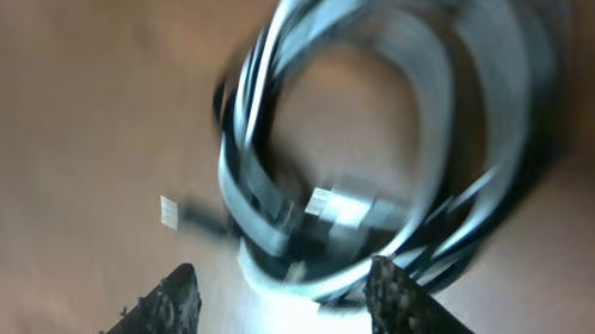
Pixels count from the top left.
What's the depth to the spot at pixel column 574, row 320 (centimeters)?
13.0
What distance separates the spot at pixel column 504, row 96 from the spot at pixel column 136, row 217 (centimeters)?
18.5
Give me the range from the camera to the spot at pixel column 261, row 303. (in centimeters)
18.0
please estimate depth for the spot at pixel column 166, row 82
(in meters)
0.197
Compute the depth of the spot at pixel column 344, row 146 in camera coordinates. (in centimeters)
15.9
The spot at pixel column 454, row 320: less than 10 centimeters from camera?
yes
